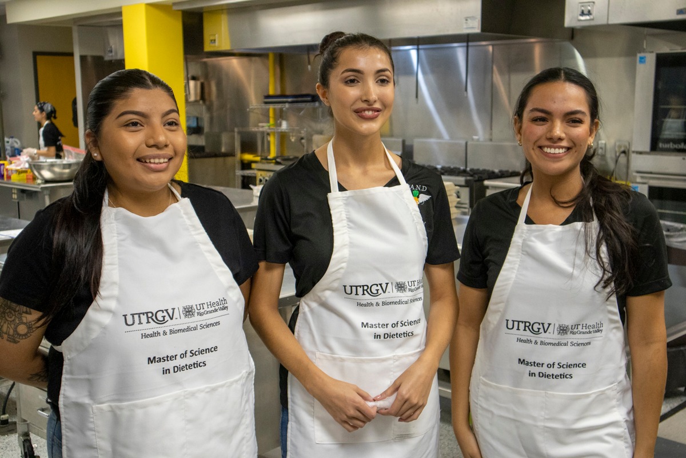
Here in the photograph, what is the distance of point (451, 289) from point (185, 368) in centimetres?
63

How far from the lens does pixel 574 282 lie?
1417mm

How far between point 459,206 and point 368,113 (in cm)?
352

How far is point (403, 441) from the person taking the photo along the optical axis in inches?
60.5

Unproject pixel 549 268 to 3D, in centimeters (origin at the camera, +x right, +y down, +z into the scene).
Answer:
(44, 8, 144)

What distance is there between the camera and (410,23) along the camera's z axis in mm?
4707

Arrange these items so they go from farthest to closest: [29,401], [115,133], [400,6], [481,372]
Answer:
1. [400,6]
2. [29,401]
3. [481,372]
4. [115,133]

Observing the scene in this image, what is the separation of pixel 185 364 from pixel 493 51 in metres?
4.59

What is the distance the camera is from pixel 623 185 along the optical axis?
1438 mm

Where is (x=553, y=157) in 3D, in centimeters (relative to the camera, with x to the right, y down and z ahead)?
(43, -15, 140)

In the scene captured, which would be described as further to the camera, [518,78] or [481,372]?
[518,78]

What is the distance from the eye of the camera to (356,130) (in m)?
1.44

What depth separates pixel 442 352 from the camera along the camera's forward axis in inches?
60.7

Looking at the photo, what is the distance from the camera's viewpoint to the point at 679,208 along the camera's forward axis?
4109 mm

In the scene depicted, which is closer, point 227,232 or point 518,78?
point 227,232

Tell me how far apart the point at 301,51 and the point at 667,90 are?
11.4ft

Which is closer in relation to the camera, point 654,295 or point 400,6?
point 654,295

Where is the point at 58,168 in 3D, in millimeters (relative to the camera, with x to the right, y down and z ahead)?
(-2116, -449, 5086)

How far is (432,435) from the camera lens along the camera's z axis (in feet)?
5.18

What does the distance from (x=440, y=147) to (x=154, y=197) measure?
4.56 meters

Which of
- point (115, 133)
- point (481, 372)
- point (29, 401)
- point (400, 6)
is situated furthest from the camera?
point (400, 6)

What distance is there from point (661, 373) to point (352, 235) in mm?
694

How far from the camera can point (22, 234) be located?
1254 millimetres
